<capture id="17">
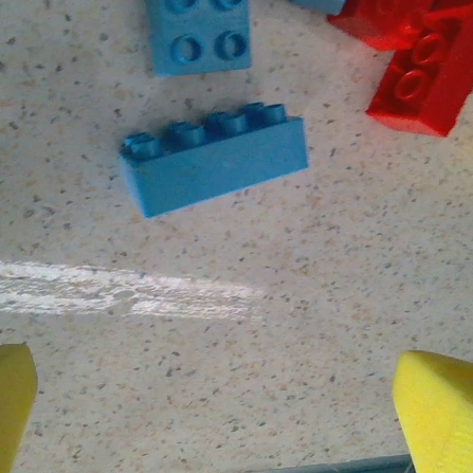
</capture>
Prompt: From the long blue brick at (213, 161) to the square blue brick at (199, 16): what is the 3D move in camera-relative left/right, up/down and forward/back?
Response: 0 inches to the left, 2 inches up and 0 inches back

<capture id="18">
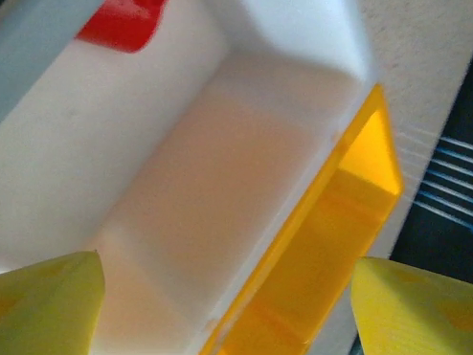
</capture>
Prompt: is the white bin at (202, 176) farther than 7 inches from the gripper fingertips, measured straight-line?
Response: no

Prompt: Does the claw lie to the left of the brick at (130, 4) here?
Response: no

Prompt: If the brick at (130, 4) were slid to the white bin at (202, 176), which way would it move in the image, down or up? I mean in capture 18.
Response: down

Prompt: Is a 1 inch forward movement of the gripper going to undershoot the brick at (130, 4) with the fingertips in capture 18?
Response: yes

